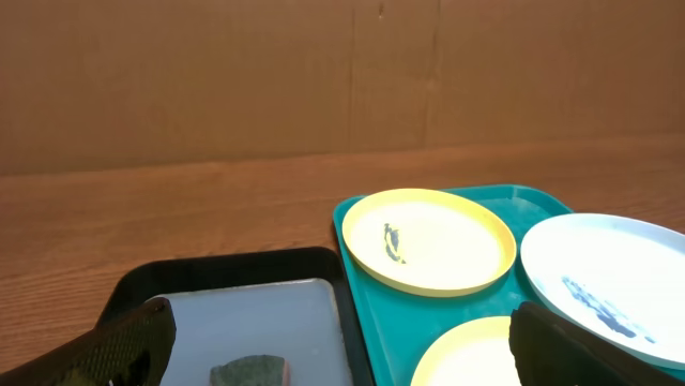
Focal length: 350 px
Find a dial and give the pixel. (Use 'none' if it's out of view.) none
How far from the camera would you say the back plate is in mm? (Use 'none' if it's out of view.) 397 millimetres.
